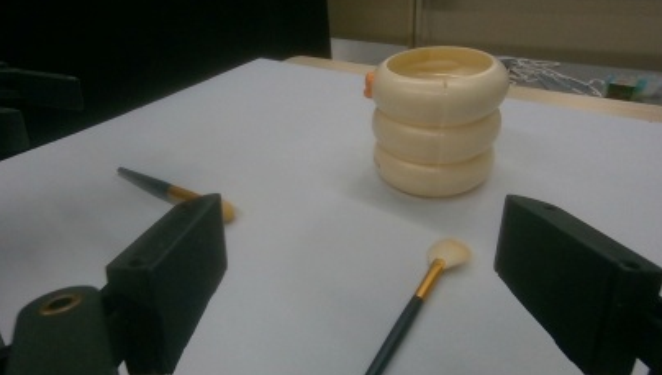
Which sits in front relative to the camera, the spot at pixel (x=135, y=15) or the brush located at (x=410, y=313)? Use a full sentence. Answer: The nearer to the camera, of the spot at pixel (x=135, y=15) and the brush located at (x=410, y=313), is the brush located at (x=410, y=313).
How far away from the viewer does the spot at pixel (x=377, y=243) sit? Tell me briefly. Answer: The depth of the spot at pixel (x=377, y=243) is 265 mm.
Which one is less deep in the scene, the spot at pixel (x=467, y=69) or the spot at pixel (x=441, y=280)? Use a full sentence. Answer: The nearer to the camera, of the spot at pixel (x=467, y=69) and the spot at pixel (x=441, y=280), is the spot at pixel (x=441, y=280).
